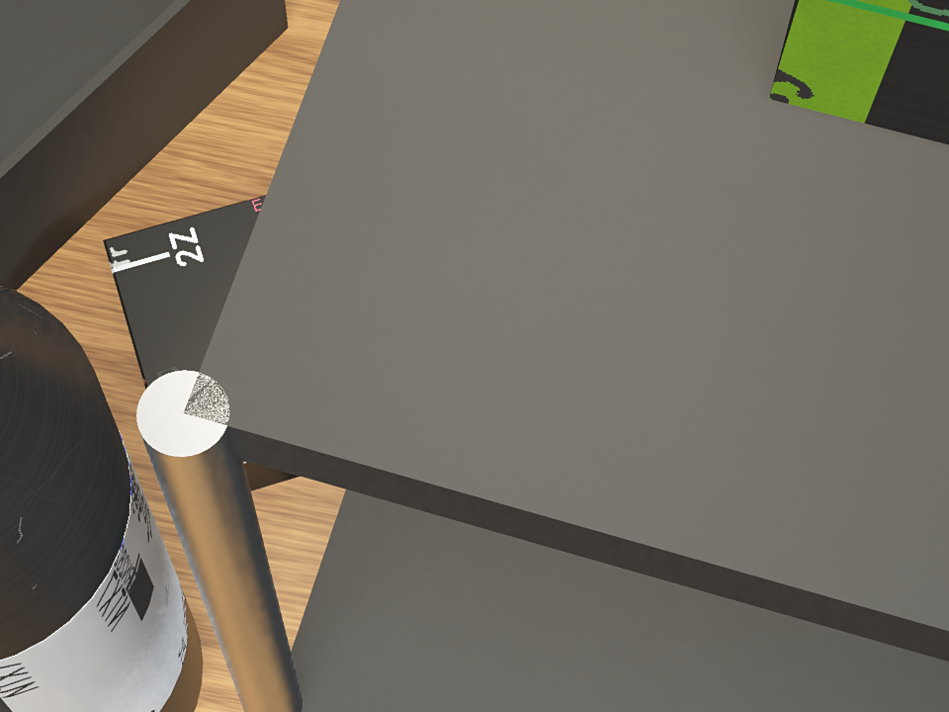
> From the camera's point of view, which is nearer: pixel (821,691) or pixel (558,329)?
Pixel (558,329)
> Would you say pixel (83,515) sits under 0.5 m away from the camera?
Yes
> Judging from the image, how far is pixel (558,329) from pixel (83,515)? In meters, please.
0.167 m
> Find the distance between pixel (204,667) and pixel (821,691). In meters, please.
0.228 m
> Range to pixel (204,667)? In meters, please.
0.571 m
